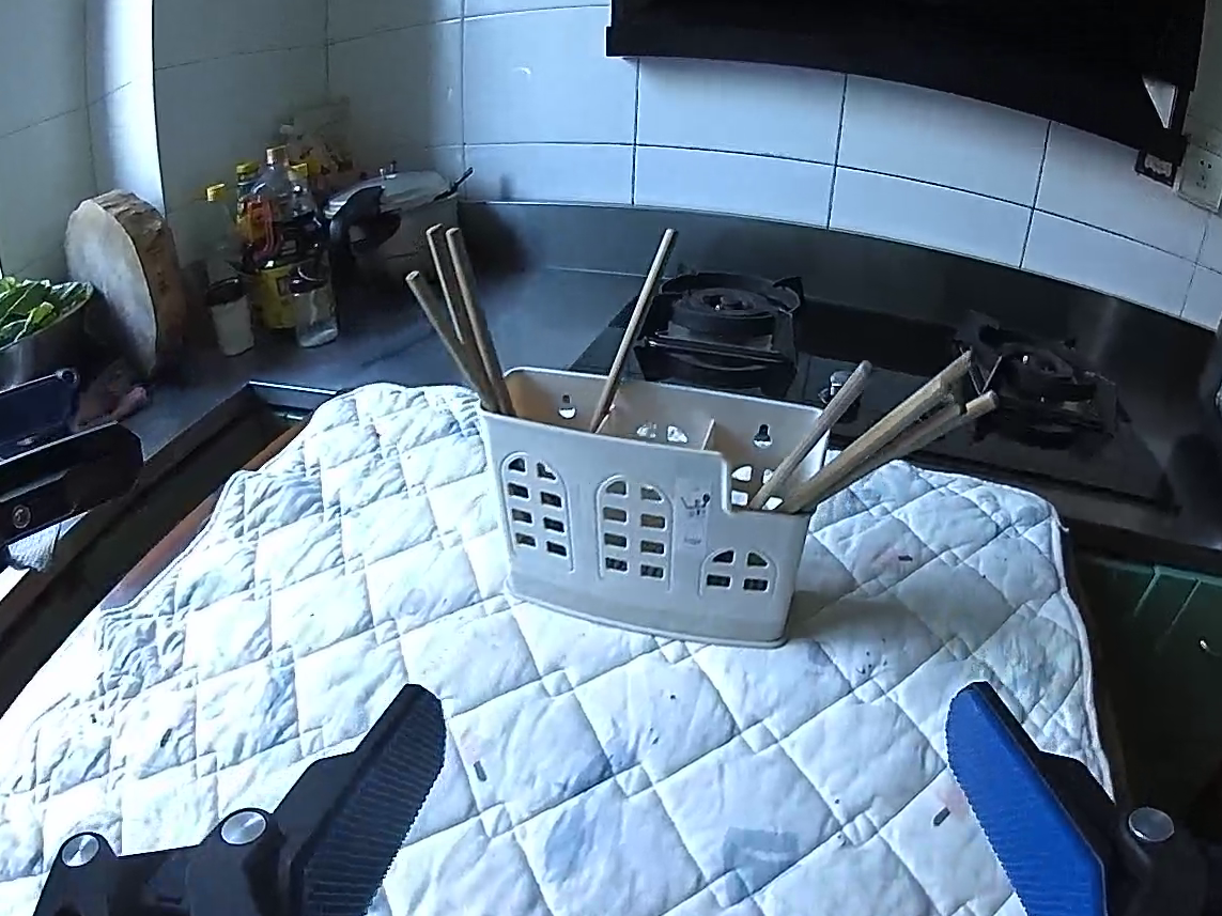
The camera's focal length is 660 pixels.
Q1. Which way in the image, up or down, should the robot move the white utensil holder seen at <630, 528> to put it at the quilted cloth seen at <695, 904>?
Options: down | up
A1. down

Q2. Does the white utensil holder seen at <630, 528> stay within the width that fits between gripper fingers opened to 26 cm?
Options: Yes | No
A2. Yes

